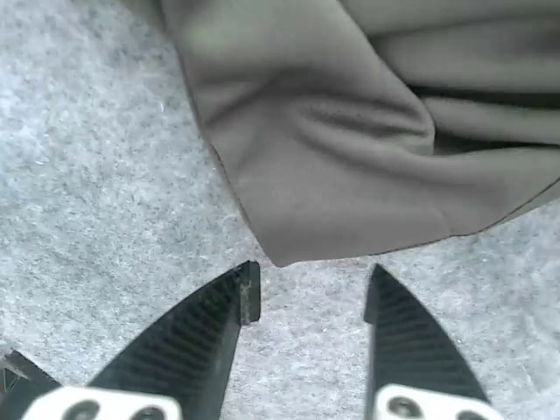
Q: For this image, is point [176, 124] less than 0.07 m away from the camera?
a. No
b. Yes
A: a
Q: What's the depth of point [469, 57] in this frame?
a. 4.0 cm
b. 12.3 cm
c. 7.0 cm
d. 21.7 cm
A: b
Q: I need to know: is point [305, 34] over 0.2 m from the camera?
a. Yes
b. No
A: b
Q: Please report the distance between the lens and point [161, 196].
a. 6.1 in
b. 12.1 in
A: a
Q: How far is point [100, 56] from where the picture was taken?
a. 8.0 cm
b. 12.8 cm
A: b
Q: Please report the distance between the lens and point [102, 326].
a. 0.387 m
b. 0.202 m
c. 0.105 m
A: b
